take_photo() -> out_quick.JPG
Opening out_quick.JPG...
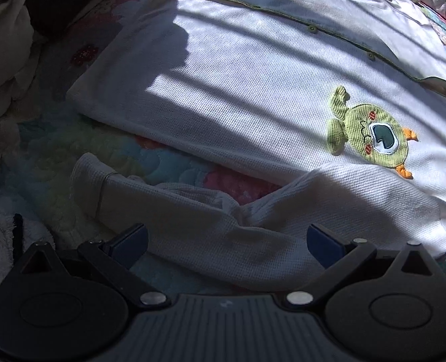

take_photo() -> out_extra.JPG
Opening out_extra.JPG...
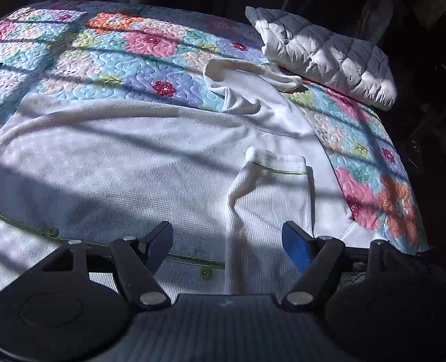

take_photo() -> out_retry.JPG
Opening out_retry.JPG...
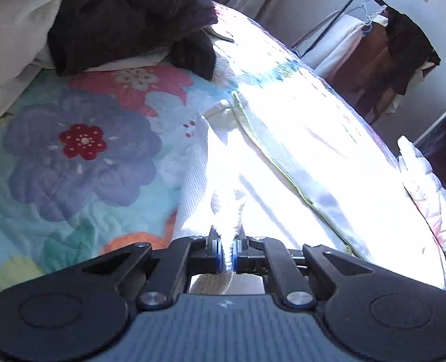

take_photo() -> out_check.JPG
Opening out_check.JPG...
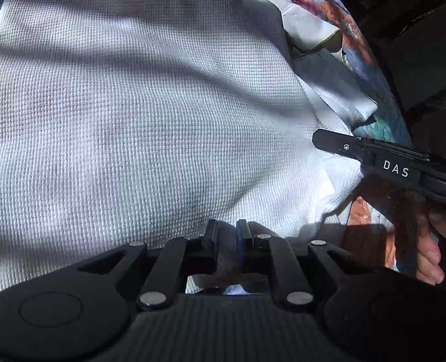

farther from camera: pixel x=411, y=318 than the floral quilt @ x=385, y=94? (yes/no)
No
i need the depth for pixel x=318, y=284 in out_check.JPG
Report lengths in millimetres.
77 millimetres, roughly.
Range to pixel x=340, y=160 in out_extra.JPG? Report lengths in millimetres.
Around 496 millimetres.
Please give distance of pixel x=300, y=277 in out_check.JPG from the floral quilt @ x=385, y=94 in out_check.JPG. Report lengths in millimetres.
I'd say 471 millimetres.
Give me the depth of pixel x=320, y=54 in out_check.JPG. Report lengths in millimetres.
Its depth is about 286 millimetres.
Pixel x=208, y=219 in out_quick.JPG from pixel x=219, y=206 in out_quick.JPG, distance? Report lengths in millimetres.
Best guess: 19 millimetres.
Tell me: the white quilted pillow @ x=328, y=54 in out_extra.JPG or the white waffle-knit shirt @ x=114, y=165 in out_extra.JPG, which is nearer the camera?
The white waffle-knit shirt is nearer.
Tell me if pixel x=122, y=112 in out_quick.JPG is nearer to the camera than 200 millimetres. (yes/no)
No
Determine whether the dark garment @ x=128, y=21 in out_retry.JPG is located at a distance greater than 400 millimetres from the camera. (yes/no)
No
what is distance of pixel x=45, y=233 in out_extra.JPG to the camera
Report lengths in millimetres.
It's roughly 262 millimetres from the lens.
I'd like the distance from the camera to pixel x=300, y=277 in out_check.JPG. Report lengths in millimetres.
I'd say 70 millimetres.
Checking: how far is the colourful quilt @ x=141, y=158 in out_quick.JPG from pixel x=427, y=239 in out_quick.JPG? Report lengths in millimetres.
Just about 371 millimetres.
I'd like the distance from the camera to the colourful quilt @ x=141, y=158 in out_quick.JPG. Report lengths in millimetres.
259 millimetres, roughly.
